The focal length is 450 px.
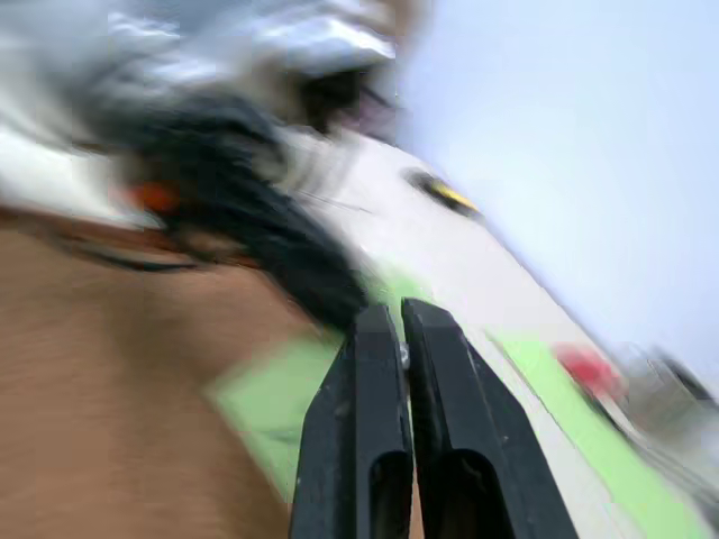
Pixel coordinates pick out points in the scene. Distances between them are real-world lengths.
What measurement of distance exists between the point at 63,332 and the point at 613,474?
1.409 ft

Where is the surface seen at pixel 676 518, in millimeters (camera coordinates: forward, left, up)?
(378, -277, -213)

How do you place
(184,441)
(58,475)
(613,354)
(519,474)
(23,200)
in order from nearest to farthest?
(519,474) → (58,475) → (184,441) → (23,200) → (613,354)

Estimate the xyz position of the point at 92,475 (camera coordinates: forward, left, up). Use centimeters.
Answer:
(16.7, 10.0, -7.8)

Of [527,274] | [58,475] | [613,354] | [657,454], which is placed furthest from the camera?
[527,274]

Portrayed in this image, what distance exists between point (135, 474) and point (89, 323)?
82 millimetres

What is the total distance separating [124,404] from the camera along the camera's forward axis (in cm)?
19.4

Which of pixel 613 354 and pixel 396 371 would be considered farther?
pixel 613 354

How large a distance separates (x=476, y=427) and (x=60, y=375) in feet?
0.64

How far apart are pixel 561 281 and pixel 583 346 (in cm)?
12.3

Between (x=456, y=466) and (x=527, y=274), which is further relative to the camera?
(x=527, y=274)

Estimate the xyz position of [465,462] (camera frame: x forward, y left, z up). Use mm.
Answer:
(60, -15, -26)

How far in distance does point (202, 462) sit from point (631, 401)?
469mm

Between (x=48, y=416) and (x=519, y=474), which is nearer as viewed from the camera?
(x=519, y=474)

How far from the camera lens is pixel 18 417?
16.9 cm

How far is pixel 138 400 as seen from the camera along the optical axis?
200mm

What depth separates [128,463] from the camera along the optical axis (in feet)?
0.58

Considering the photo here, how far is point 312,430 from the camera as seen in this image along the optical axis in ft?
0.21

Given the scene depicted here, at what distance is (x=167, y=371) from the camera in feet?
0.72

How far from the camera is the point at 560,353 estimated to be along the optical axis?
1.747 feet

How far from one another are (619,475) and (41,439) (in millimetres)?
429

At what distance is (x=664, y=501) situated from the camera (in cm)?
38.8

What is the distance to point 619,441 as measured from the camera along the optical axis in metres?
0.43
